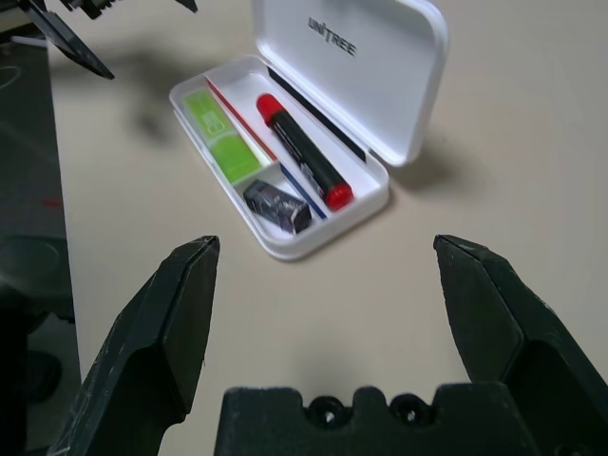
Tell me the distance from the camera to the small dark grey block @ (x=276, y=205). (Unit: centimeters) Just the number. -> 22
Tell me the distance from the camera to point (x=207, y=81). (Unit: centimeters) Just the number. -> 31
Tell me the distance from the camera to point (x=522, y=404). (Unit: centimeters) Just the number. -> 8
Tell me the distance from the camera to point (x=418, y=72). (Unit: centimeters) Just the number. -> 18
